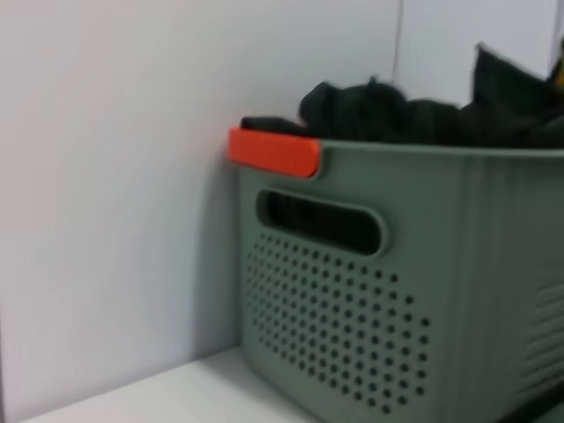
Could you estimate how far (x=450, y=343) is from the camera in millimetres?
287

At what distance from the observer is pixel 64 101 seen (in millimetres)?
351

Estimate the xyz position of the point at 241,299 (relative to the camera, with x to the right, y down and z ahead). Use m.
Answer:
(-0.029, 0.070, 0.442)

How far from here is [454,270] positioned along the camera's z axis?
0.277 meters

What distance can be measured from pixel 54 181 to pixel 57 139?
0.028 metres

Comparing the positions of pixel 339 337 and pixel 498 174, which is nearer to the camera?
pixel 498 174

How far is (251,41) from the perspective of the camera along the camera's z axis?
436 millimetres

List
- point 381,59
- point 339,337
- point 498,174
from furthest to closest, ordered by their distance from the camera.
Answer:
point 381,59
point 339,337
point 498,174

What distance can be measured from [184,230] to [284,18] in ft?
0.644

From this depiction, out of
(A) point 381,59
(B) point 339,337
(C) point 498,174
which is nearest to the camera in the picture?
(C) point 498,174

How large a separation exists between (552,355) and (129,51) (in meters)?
0.332

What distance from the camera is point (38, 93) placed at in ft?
1.116

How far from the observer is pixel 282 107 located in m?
0.472

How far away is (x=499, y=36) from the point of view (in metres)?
0.693

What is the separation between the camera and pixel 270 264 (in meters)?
0.396

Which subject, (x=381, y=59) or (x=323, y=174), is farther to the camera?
(x=381, y=59)

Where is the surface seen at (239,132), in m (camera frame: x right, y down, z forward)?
(-0.027, -0.059, 0.390)

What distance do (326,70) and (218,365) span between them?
0.927ft

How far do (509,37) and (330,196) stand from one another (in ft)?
1.717

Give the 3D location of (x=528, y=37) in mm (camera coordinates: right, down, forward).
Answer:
(345, -242, 743)

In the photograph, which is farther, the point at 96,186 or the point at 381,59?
the point at 381,59

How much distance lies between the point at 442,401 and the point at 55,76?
303mm

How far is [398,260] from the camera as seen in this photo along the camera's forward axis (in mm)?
296
